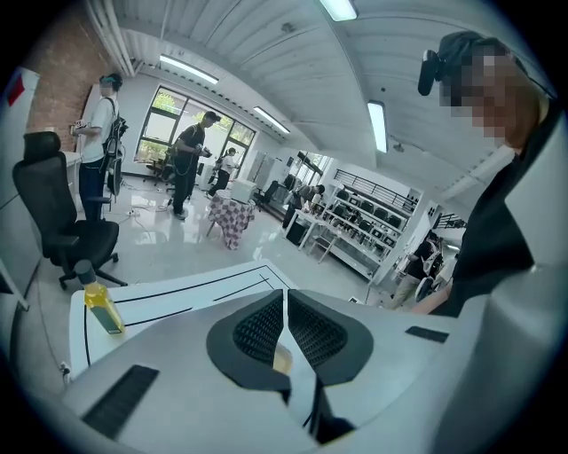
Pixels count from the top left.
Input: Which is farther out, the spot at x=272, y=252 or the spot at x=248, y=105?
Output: the spot at x=248, y=105
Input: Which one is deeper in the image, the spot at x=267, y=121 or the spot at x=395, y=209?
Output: the spot at x=267, y=121
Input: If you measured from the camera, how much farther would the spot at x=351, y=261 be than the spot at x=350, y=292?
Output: around 1.03 m
